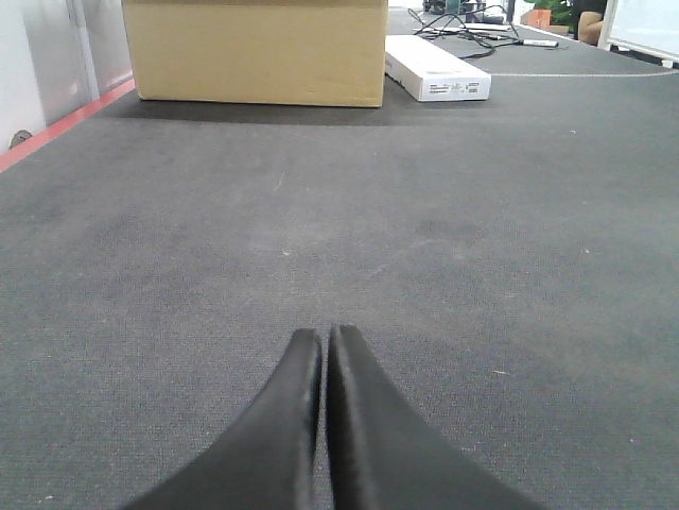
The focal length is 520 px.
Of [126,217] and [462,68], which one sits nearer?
[126,217]

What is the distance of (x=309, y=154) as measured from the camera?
0.738 meters

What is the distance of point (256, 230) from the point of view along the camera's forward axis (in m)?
0.527

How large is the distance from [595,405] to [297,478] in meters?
0.318

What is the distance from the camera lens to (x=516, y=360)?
358mm

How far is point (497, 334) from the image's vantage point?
383mm

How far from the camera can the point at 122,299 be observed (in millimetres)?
418

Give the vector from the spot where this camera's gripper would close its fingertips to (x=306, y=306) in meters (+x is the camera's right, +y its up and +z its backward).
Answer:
(-0.017, -0.030, -0.291)

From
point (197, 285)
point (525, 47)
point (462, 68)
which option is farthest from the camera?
point (525, 47)

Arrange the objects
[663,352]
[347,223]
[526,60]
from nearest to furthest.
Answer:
[663,352], [347,223], [526,60]

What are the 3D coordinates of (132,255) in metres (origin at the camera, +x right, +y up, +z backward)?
(-0.177, -0.023, -0.479)

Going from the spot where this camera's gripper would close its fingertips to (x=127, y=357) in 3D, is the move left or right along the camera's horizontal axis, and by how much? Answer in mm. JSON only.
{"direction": "left", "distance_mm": 135}

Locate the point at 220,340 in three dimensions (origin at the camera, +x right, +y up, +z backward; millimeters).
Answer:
(-76, -78, -373)

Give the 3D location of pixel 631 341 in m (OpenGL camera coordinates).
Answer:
(0.217, -0.079, -0.377)

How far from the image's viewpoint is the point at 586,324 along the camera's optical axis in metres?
0.395

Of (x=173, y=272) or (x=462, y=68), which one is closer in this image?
(x=173, y=272)

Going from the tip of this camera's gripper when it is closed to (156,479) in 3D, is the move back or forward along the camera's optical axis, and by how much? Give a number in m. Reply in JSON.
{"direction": "forward", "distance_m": 0.154}

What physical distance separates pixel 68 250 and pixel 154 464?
0.893 feet

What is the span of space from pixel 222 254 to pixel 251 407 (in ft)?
1.341

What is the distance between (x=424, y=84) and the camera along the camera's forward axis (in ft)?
3.299

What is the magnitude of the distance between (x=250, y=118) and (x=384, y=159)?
0.291m

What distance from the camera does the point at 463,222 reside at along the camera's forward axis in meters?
0.547

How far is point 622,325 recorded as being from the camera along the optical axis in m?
0.394

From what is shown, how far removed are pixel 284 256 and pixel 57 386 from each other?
0.211m

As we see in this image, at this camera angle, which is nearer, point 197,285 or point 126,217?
point 197,285

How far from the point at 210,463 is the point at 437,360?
0.308 metres

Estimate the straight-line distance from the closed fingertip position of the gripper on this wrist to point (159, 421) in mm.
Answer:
228
